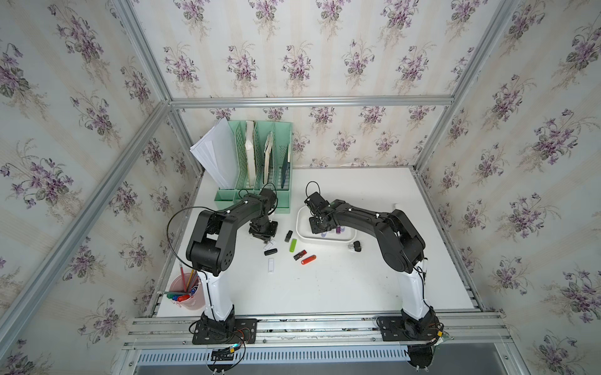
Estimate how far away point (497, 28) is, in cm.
75.9
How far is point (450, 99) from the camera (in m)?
0.971
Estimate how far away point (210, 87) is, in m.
0.932
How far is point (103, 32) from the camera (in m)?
0.641
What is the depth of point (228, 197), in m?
1.055
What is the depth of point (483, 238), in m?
0.863
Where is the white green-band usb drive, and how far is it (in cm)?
(291, 274), 87.1 cm
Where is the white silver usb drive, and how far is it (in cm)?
(257, 257), 91.3 cm
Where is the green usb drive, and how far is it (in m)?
(293, 246), 0.935 m
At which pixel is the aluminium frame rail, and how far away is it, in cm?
(423, 100), 96.6 cm
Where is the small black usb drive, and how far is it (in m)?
(288, 236), 0.970 m
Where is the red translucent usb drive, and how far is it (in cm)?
(312, 257), 91.5 cm
